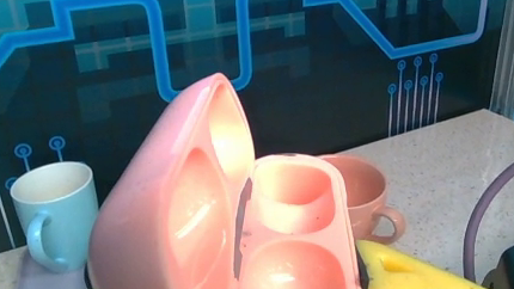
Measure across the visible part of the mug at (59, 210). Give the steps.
Real size: about 12.3 cm
Edge pixels: (45, 165), (79, 268)
Size in the image = sqrt((79 - 45)^2 + (268 - 165)^2) = 108 px
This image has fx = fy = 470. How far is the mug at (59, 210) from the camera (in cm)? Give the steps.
Distance = focal length * real size / size in the image = 470 * 12.3 / 108 = 53.5 cm
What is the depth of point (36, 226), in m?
0.453
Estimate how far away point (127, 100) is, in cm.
58.3
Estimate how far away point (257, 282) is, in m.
0.071
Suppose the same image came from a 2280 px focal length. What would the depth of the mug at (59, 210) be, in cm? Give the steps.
Distance = focal length * real size / size in the image = 2280 * 12.3 / 108 = 259.7 cm
